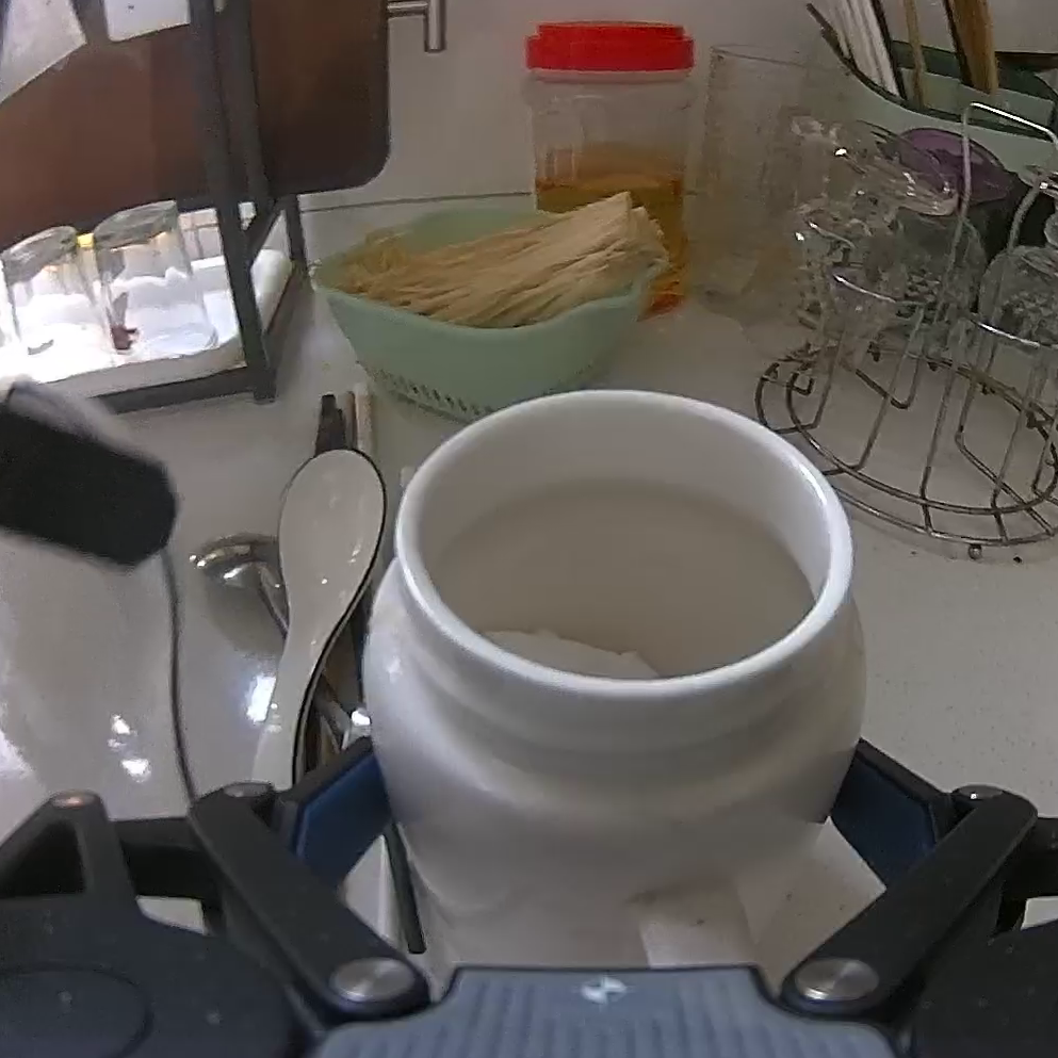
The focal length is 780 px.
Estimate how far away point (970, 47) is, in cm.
35.6
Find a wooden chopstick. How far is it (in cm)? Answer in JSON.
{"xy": [911, 17], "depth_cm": 36.1}
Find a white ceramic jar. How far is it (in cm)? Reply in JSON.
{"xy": [621, 810], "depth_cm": 8.7}
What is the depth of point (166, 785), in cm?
20.5
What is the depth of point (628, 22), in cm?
36.3
